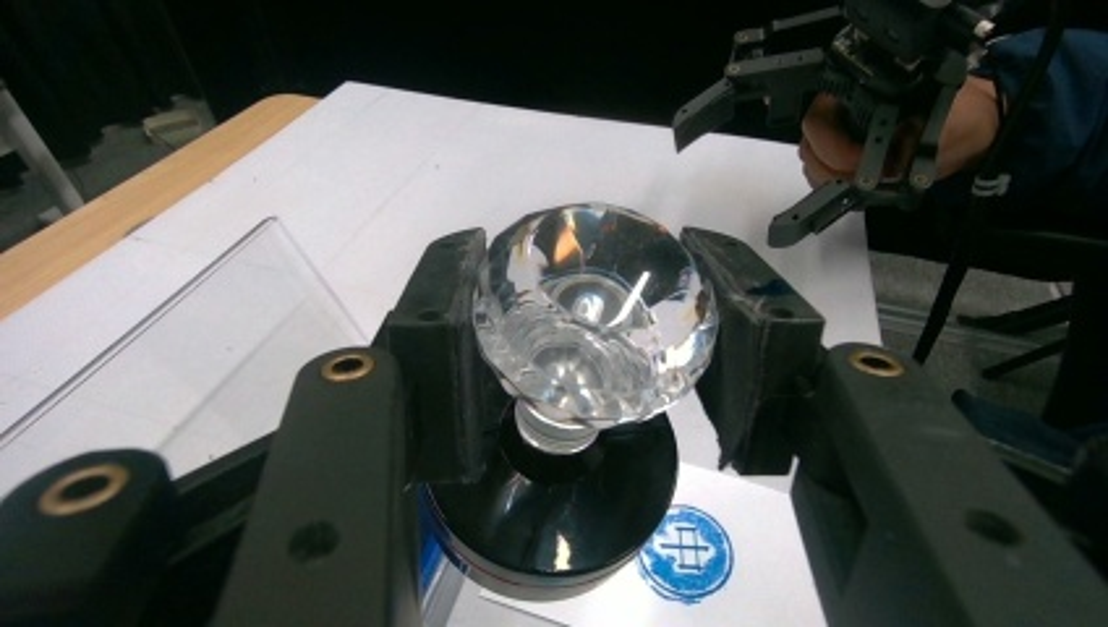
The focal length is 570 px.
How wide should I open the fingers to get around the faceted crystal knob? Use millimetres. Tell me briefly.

Roughly 38 millimeters.

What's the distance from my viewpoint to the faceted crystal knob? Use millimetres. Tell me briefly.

I'd say 96 millimeters.

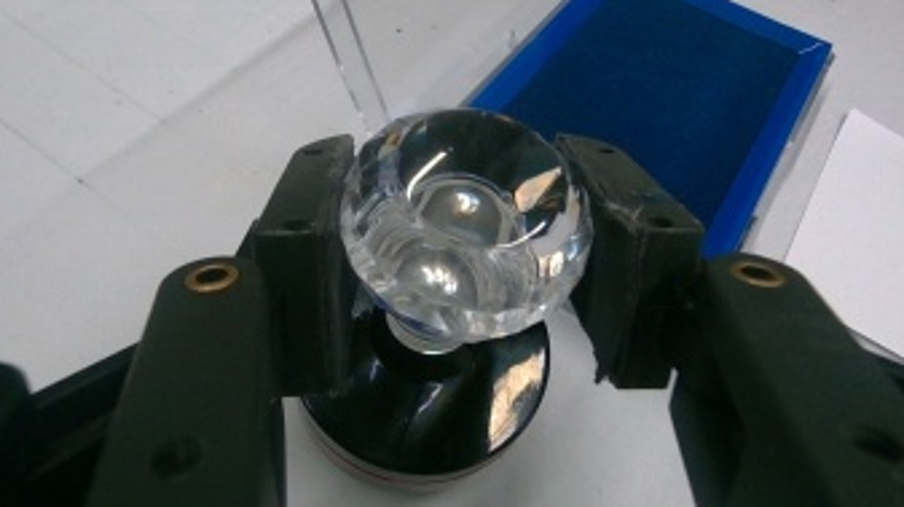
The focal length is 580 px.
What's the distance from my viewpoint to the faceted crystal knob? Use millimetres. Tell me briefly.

I'd say 96 millimeters.

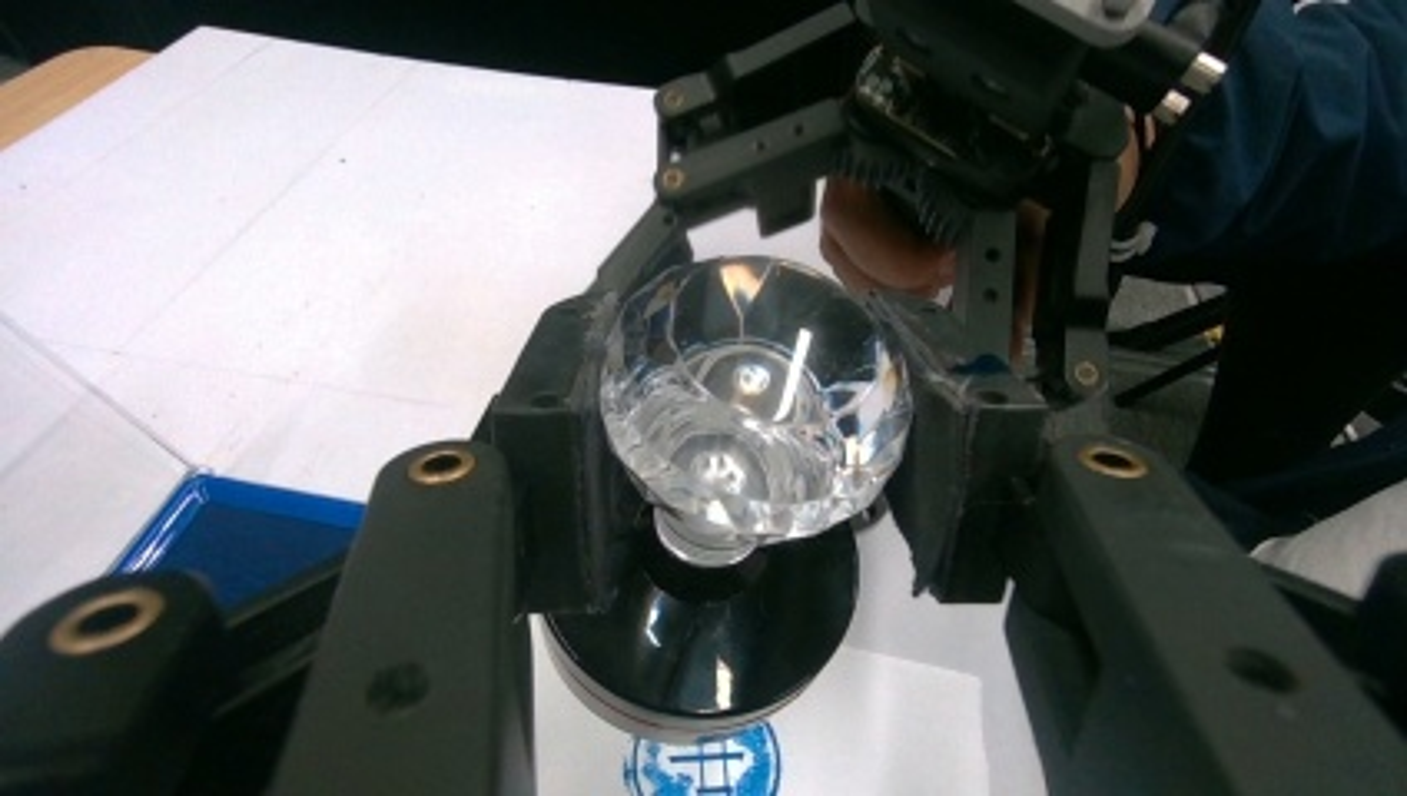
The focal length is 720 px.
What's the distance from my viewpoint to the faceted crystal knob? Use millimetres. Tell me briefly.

I'd say 99 millimeters.

